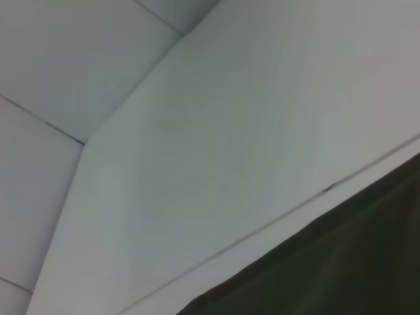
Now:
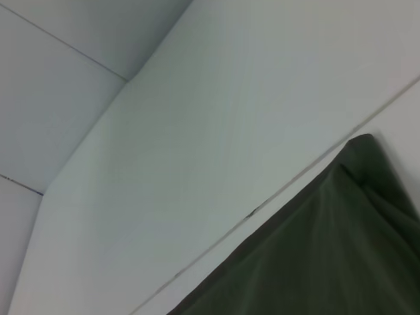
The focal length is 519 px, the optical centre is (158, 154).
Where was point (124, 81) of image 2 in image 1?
[179, 35]
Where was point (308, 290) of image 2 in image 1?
[403, 278]
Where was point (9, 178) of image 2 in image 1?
[52, 126]
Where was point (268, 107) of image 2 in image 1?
[356, 74]
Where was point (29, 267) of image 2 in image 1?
[68, 216]
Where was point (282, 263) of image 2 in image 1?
[369, 245]
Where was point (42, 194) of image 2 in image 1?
[84, 144]
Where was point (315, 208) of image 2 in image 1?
[415, 190]
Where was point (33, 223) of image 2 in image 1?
[73, 173]
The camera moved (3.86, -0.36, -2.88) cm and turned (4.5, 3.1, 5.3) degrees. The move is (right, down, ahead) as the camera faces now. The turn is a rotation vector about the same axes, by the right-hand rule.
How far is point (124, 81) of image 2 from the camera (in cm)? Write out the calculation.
Match in image 1: (179, 35)
Lens distortion: small
Corrected for the turn = (179, 35) rotated by (-4.5, -3.1, -5.3) degrees = (142, 77)
Shift in x = 142 - 124 = 18 px
Pixels from centre = 142 - 158 = -16 px
Depth = (focal length · move right - pixels from centre · move ahead) / shift = (519 · 3.86 - (-16) · (-2.88)) / 18 = (2003.34 - 46.08) / 18 = 1957.26 / 18 = 108.7 cm
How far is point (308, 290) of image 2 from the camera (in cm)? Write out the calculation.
Match in image 1: (403, 278)
Lens distortion: small
Corrected for the turn = (403, 278) rotated by (-4.5, -3.1, -5.3) degrees = (386, 296)
Shift in x = 386 - 308 = 78 px
Pixels from centre = 386 - 158 = 228 px
Depth = (focal length · move right - pixels from centre · move ahead) / shift = (519 · 3.86 - 228 · (-2.88)) / 78 = (2003.34 - (-656.64)) / 78 = 2659.98 / 78 = 34.1 cm
